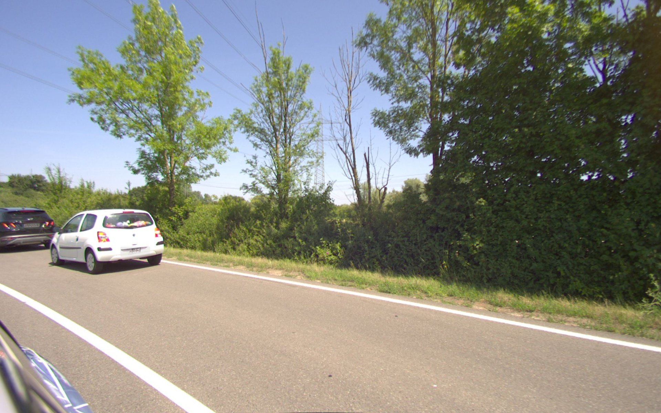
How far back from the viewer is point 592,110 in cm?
597

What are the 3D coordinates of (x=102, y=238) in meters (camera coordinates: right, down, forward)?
(-5.08, 0.73, 7.83)

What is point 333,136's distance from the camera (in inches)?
414

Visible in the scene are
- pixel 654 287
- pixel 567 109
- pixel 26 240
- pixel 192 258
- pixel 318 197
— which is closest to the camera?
pixel 654 287

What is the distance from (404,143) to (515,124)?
332cm

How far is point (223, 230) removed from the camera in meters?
13.6

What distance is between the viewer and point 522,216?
6.34 meters

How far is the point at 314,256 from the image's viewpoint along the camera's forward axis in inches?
375

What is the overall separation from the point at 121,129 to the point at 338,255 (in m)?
10.9

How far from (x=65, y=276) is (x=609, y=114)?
39.1 feet

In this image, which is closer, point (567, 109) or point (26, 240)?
point (567, 109)

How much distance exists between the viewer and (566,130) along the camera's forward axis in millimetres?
6105

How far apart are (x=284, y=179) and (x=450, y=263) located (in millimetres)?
5640

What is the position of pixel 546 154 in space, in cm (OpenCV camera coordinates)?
(402, -91, 625)

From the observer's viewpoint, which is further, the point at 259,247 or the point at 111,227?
the point at 259,247

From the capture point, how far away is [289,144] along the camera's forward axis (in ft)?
37.3

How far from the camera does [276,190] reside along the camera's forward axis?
39.9 ft

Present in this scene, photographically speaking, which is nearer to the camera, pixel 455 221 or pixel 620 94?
pixel 620 94

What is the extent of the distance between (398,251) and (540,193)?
3021 mm

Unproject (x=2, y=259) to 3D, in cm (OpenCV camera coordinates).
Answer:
(-1020, 166, 1084)

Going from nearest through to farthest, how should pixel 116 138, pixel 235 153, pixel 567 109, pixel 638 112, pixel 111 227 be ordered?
1. pixel 638 112
2. pixel 567 109
3. pixel 111 227
4. pixel 116 138
5. pixel 235 153

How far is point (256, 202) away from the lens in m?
14.4

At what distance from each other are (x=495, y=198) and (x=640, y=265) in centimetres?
253
